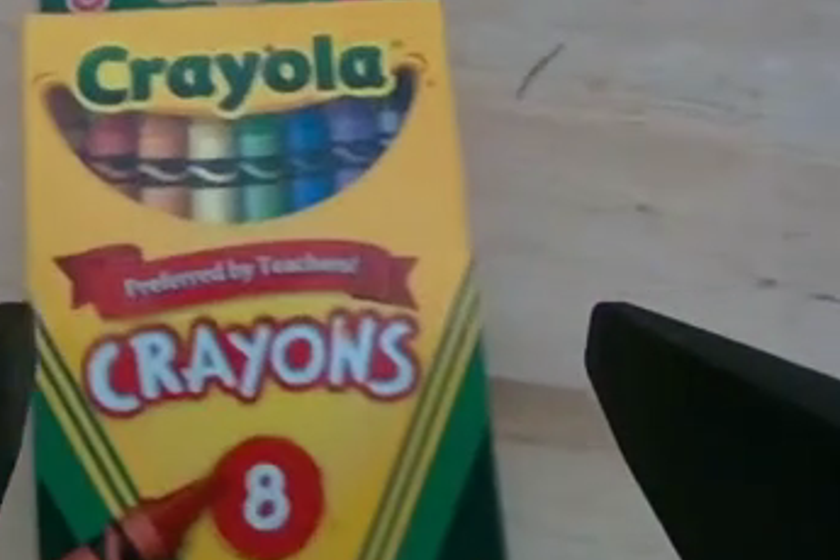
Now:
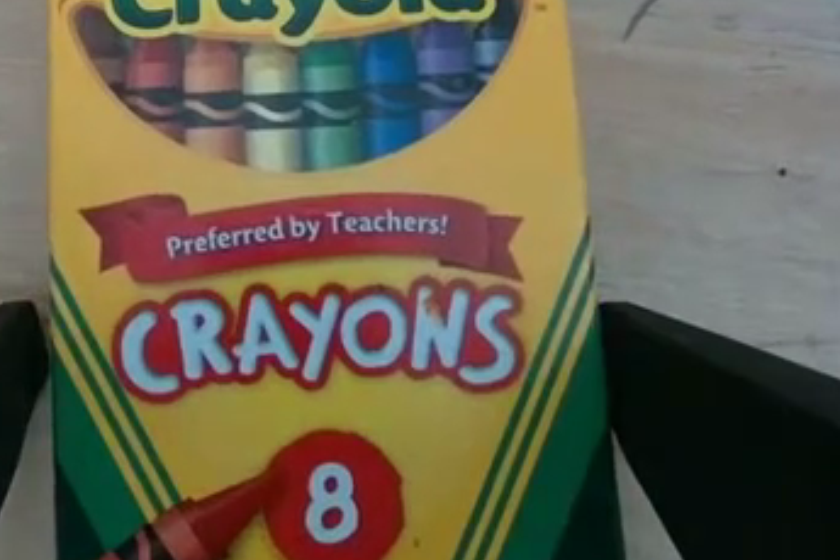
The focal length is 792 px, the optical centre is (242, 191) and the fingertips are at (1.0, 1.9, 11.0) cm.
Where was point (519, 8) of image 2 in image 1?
[414, 85]
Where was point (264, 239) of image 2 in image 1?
[207, 280]
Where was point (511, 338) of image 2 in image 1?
[410, 357]
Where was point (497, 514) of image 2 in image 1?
[401, 501]
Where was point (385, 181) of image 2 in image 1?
[306, 230]
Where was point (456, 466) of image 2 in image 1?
[367, 462]
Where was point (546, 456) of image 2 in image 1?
[440, 452]
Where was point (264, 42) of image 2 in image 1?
[204, 116]
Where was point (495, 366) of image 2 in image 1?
[397, 380]
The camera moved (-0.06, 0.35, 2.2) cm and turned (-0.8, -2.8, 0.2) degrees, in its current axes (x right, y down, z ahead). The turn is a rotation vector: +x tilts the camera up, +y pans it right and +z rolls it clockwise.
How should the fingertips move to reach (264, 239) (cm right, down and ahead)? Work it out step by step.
Match in image 1: (207, 280)
Lens distortion: too large to triangulate
Estimated depth: about 10.2 cm
Right of the camera = (x - centre x) * depth / focal length = (264 - 242) * 10.2 / 792 = 0.3 cm
Down from the camera = (y - centre y) * depth / focal length = (239 - 191) * 10.2 / 792 = 0.6 cm
From the fingertips = (right, down, depth) - fingertips = (0.3, 0.6, 10.2) - (1.0, 1.9, 11.0) = (-0.7, -1.3, -0.8) cm
Between the fingers? maybe
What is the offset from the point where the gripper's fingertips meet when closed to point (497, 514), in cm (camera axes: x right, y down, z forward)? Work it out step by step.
Match in image 1: (401, 501)
Lens distortion: small
Corrected for the turn = (401, 501) rotated by (0.8, 2.8, -0.2) degrees = (442, 491)
Disparity in x = 442 - 497 = -55 px
Pixels from centre = 442 - 242 = 200 px
Depth = (focal length * move right - pixels from centre * move ahead) / disparity = (792 * (-0.06) - 200 * 2.2) / (-55) = (-47.52 - 440) / (-55) = -487.52 / (-55) = 8.9 cm
Right of the camera = (x - centre x) * depth / focal length = (497 - 242) * 8.9 / 792 = 2.9 cm
Down from the camera = (y - centre y) * depth / focal length = (514 - 191) * 8.9 / 792 = 3.6 cm
From the fingertips = (right, down, depth) - fingertips = (2.9, 3.6, 8.9) - (1.0, 1.9, 11.0) = (1.9, 1.7, -2.1) cm
Between the fingers? maybe
